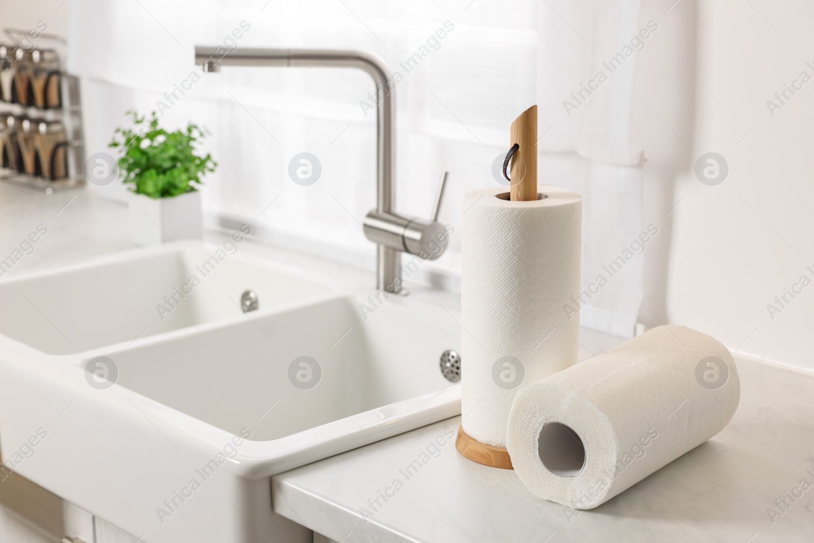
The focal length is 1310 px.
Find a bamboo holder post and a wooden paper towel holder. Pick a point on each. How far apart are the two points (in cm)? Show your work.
Bamboo holder post: at (524, 156), depth ~ 103.5 cm
Wooden paper towel holder: at (516, 193), depth ~ 103.3 cm
Gap in the image plane ~ 3.0 cm
Depth gap = 103.5 - 103.3 = 0.2 cm
Distance = sqrt(gap in the image plane**2 + depth gap**2) = sqrt(3.0**2 + 0.2**2) = 3.0 cm
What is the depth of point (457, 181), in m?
1.506
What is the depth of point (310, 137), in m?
1.668
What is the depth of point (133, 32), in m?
1.933
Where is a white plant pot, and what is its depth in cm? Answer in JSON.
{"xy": [165, 218], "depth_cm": 167.9}
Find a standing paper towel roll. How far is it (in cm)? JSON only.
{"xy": [515, 299], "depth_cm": 102.2}
